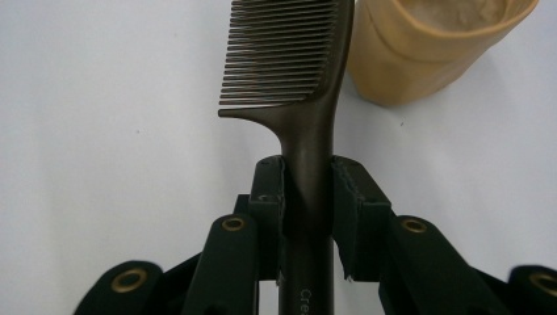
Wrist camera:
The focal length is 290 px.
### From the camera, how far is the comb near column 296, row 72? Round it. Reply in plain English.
Close to 0.09 metres.

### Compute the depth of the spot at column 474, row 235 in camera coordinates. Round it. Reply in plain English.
Approximately 0.18 metres.

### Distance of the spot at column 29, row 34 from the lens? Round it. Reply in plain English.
Roughly 0.20 metres.

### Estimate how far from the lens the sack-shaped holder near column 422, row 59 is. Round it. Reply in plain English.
0.14 metres or so.

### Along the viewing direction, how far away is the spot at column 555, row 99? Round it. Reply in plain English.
0.20 metres from the camera.

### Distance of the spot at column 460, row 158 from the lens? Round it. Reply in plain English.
About 0.19 metres from the camera.

